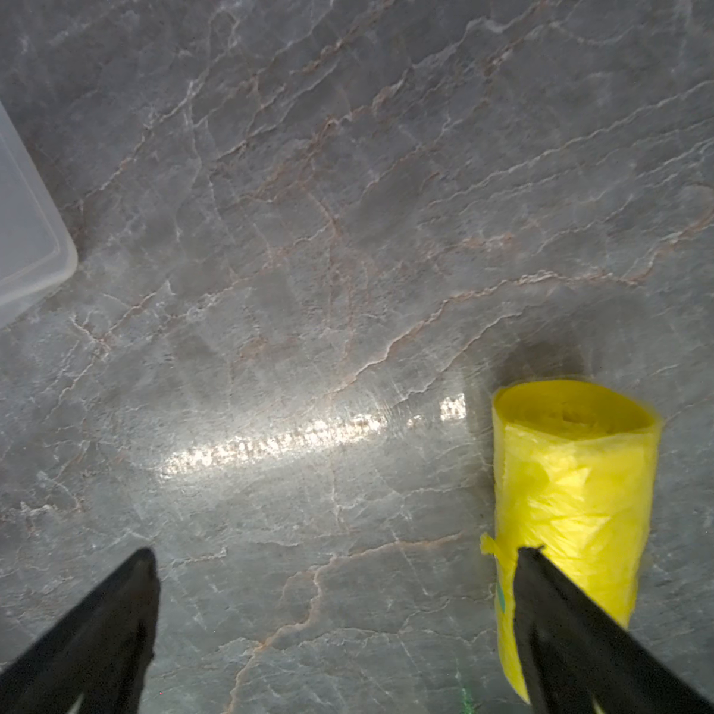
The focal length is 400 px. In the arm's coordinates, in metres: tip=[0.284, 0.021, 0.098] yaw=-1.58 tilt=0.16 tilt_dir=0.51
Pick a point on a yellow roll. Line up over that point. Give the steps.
Yellow roll: pixel (576, 437)
Going straight down, the gripper lands at: (349, 403)
Gap right in the picture ~ 0.073 m
Gap up in the picture ~ 0.016 m (as if seen from straight overhead; perspective puts the point's pixel below the landing spot)
Picture right, in the arm's axes = (cos(yaw), sin(yaw)) = (cos(-1.58), sin(-1.58)) = (-0.009, -1.000)
Picture up, in the arm's axes = (-sin(yaw), cos(yaw)) = (1.000, -0.009)
Move = gap right * picture right + gap up * picture up = 0.073 * (-0.009, -1.000) + 0.016 * (1.000, -0.009) = (0.015, -0.073) m
Goal = tip + move = (0.284, 0.021) + (0.015, -0.073) = (0.299, -0.052) m
Length of the move = sqrt(0.015**2 + (-0.073)**2) = 0.075 m
Lined up before the move (within 0.02 m)? 0.075 >= 0.02, so no
